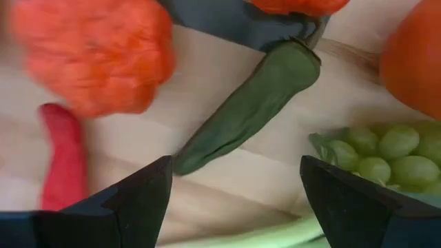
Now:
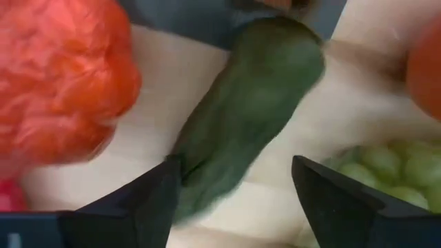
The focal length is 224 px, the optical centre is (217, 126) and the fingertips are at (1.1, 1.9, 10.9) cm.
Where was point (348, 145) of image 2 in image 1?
[337, 126]
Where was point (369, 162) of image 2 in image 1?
[352, 140]
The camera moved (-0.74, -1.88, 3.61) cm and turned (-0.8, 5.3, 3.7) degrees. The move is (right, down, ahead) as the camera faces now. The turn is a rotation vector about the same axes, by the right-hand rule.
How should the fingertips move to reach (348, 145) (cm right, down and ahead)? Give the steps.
Same point in image 1: (337, 126)
Lens distortion: small
Without the rotation = (337, 126) rotated by (0.8, -5.3, -3.7) degrees = (311, 116)
Shift in x = 311 - 348 = -37 px
Pixels from centre = 311 - 217 = 94 px
Depth = (focal length * move right - pixels from centre * move ahead) / shift = (224 * (-0.74) - 94 * 3.61) / (-37) = (-165.76 - 339.34) / (-37) = -505.1 / (-37) = 13.7 cm
Right of the camera = (x - centre x) * depth / focal length = (348 - 217) * 13.7 / 224 = 8.0 cm
Down from the camera = (y - centre y) * depth / focal length = (145 - 126) * 13.7 / 224 = 1.2 cm
Offset = (right, down, depth) - fingertips = (8.0, 1.2, 13.7) - (1.1, 1.9, 10.9) = (6.9, -0.7, 2.8) cm
If I closed now, would that point be between the fingertips? no
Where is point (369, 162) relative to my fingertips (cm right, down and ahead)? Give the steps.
Same point in image 1: (352, 140)
Lens distortion: small
Without the rotation = (352, 140) rotated by (0.8, -5.3, -3.7) degrees = (326, 129)
Shift in x = 326 - 369 = -43 px
Pixels from centre = 326 - 217 = 109 px
Depth = (focal length * move right - pixels from centre * move ahead) / shift = (224 * (-0.74) - 109 * 3.61) / (-43) = (-165.76 - 393.49) / (-43) = -559.25 / (-43) = 13.0 cm
Right of the camera = (x - centre x) * depth / focal length = (369 - 217) * 13.0 / 224 = 8.8 cm
Down from the camera = (y - centre y) * depth / focal length = (162 - 126) * 13.0 / 224 = 2.1 cm
Offset = (right, down, depth) - fingertips = (8.8, 2.1, 13.0) - (1.1, 1.9, 10.9) = (7.7, 0.2, 2.1) cm
If I closed now, would that point be between the fingertips? no
